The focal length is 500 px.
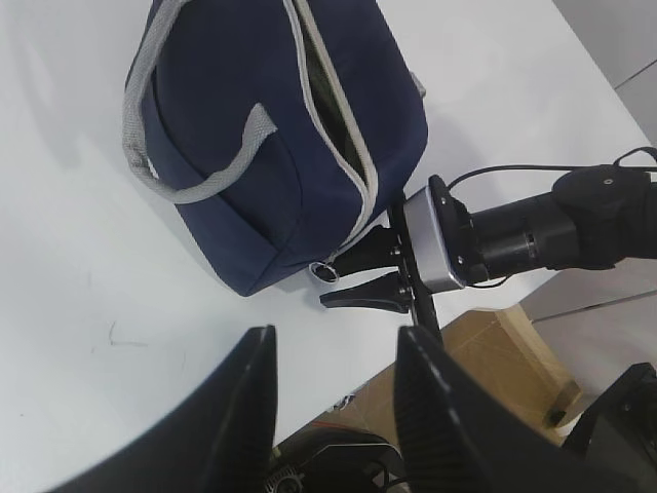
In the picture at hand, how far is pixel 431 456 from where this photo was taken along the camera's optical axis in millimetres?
87

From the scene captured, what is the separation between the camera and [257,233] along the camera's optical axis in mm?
357

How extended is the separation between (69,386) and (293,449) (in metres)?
0.799

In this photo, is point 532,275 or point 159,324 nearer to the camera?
point 159,324

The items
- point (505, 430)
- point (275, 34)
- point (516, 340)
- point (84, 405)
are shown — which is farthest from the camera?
point (516, 340)

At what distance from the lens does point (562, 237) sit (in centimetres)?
33.8

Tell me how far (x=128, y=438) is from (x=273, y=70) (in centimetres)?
30.8

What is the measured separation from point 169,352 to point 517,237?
11.67 inches

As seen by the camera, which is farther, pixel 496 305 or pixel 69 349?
pixel 496 305

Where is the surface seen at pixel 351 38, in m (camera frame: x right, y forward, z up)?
(0.016, 0.350, 0.132)

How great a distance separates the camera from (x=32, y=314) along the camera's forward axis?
0.407 m

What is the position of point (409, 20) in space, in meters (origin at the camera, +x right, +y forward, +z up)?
(0.107, 0.677, 0.279)

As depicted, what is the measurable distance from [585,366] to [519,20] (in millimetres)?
1061

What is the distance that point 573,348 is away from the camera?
1439 millimetres

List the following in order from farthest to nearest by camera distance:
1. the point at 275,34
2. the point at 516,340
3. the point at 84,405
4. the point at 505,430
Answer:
the point at 516,340 > the point at 84,405 > the point at 275,34 > the point at 505,430

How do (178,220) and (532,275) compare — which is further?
(532,275)

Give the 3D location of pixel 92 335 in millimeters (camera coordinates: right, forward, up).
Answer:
(-193, 417, -86)

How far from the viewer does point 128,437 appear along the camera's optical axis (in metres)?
0.404

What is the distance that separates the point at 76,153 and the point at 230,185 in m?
0.207

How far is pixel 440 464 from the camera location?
0.080 metres

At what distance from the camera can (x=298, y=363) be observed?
0.472 metres

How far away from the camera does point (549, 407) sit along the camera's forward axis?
152.3 cm

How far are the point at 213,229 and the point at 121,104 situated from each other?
0.637 feet
